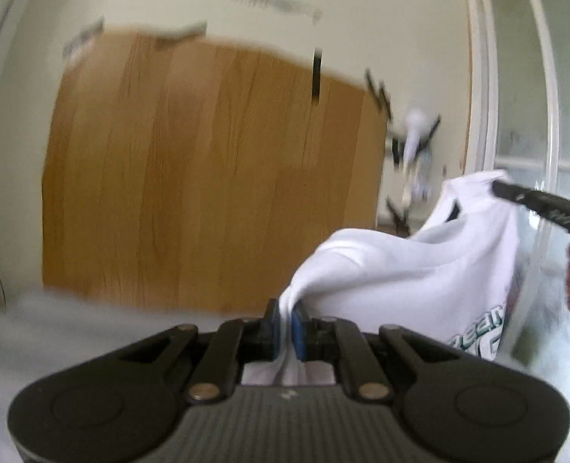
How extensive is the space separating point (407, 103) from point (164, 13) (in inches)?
24.87

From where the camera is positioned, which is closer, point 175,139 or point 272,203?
point 175,139

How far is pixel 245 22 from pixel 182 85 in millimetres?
190

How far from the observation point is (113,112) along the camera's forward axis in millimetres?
402

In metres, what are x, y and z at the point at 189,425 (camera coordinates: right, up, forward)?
(-0.020, -0.040, 0.046)

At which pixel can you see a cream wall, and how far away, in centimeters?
[358, 14], 56.7 centimeters

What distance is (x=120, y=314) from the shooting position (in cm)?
43.6

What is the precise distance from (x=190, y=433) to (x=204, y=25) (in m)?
0.590

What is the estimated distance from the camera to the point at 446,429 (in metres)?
0.041

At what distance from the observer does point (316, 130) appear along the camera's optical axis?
0.552 metres

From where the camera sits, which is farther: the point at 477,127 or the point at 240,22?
the point at 477,127

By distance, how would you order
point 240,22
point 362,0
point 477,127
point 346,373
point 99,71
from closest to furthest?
point 346,373
point 99,71
point 240,22
point 362,0
point 477,127

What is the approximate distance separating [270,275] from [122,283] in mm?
296

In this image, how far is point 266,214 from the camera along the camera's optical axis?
1.804ft

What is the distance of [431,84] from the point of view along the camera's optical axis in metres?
0.698

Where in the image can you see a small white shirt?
(417,266)

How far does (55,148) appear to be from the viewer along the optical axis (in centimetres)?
37.1

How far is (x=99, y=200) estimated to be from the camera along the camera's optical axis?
0.426 m

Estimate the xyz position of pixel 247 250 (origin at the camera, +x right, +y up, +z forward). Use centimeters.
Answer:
(-7.3, -3.7, 55.0)
